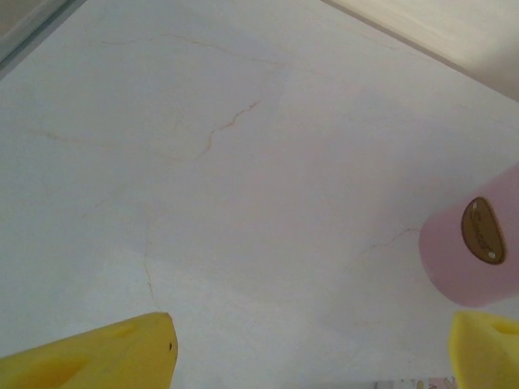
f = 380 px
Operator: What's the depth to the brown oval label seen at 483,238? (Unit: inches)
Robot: 12.1 inches
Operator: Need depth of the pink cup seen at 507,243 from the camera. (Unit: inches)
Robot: 11.4 inches
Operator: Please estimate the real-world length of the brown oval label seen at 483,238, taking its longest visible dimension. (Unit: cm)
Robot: 5.5 centimeters
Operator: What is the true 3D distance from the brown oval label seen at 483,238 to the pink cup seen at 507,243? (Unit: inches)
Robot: 0.8 inches
